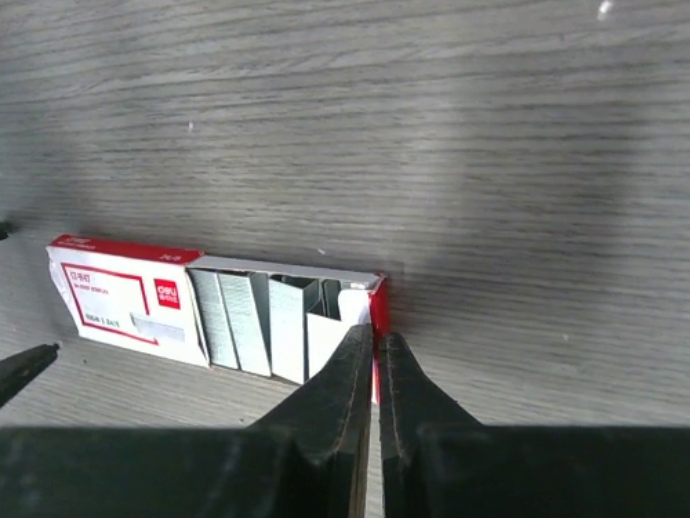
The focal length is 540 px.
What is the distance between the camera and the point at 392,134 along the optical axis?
5.16 inches

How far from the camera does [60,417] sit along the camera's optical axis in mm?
284

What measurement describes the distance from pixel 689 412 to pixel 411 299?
0.073m

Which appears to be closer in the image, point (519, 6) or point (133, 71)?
point (519, 6)

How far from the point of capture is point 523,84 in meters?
0.112

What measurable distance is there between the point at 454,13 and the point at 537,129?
0.030 meters

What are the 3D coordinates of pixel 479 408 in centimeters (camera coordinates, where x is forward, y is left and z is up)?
(15.0, -3.8, -4.2)

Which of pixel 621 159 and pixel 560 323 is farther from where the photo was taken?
pixel 560 323

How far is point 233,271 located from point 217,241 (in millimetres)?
16

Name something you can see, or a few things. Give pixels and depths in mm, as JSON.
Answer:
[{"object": "grey table", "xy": [493, 111], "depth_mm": 117}, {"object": "red-and-white cardboard box", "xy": [127, 307], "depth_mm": 192}]

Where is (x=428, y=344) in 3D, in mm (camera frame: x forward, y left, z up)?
(150, -24, -24)

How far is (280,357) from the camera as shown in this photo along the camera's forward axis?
16.8 centimetres

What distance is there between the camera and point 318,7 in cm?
12.8

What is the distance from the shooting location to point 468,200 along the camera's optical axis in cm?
12.8

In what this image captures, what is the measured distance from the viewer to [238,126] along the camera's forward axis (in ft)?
0.503

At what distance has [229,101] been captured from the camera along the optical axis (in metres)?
0.152

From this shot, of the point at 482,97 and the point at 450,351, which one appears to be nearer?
the point at 482,97
